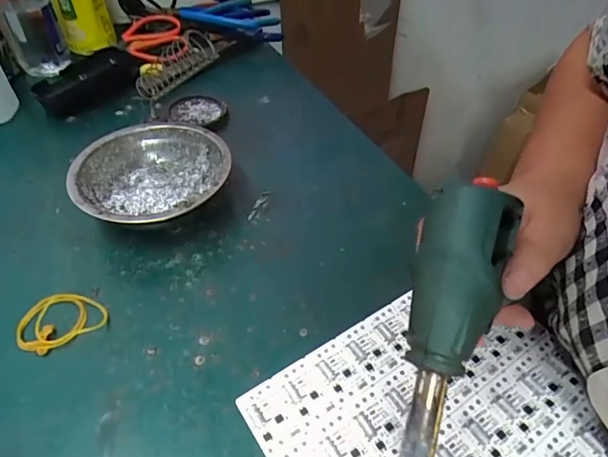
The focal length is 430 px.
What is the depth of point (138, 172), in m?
0.34
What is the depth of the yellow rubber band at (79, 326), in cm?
30.0
